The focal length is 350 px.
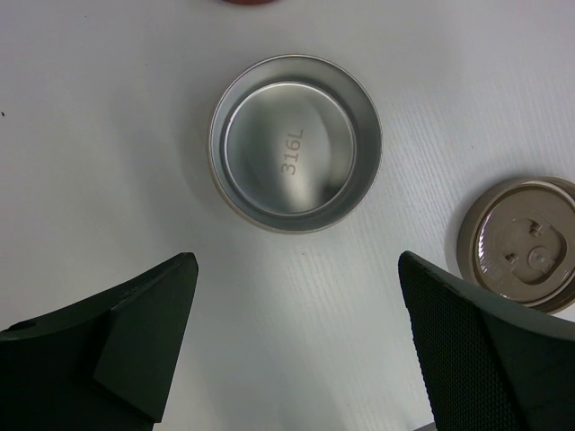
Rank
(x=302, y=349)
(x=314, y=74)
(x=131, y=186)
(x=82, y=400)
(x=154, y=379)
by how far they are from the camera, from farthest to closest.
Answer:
1. (x=302, y=349)
2. (x=131, y=186)
3. (x=314, y=74)
4. (x=154, y=379)
5. (x=82, y=400)

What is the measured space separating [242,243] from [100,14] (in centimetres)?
19.2

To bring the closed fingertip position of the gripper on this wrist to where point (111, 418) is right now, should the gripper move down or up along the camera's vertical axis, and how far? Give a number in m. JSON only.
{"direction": "down", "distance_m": 0.030}

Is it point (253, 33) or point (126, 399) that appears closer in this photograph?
point (126, 399)

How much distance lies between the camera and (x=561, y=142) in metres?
0.285

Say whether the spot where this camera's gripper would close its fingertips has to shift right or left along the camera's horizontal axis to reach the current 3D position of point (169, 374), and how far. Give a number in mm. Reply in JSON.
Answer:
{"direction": "left", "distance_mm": 43}

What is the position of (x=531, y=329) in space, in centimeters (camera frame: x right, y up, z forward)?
(4.7, -2.2, 6.8)

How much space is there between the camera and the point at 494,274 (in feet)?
0.935

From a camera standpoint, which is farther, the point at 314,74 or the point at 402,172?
the point at 402,172

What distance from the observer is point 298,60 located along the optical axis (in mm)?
218

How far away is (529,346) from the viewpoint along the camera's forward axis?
0.210 feet

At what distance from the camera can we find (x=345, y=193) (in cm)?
26.4

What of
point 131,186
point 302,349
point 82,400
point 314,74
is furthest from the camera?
point 302,349

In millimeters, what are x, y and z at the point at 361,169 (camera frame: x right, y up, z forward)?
(51, 34, 256)

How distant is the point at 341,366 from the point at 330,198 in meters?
0.144

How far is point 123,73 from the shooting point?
0.821 feet

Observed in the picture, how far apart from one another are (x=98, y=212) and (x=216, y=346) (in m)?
0.138

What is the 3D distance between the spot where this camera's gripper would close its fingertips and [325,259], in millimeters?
136

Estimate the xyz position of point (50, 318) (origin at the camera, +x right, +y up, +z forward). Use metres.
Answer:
(-0.056, -0.024, 0.080)

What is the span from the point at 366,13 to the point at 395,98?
0.066 metres

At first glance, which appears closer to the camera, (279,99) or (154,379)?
(154,379)

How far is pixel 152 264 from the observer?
10.62 inches

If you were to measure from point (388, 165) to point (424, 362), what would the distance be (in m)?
0.183

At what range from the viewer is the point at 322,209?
0.266 metres

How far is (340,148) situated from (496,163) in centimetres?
13.1

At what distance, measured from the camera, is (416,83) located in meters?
0.269

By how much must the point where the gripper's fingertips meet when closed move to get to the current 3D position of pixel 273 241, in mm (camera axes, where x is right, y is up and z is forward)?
(-15, 0, 127)
